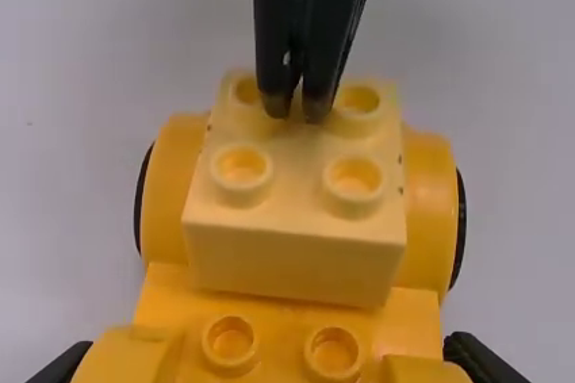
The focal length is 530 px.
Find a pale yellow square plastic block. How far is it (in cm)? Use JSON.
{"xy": [296, 211], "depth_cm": 7.9}
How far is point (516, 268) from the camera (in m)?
0.12
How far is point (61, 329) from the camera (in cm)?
10.8
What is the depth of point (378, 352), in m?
0.09
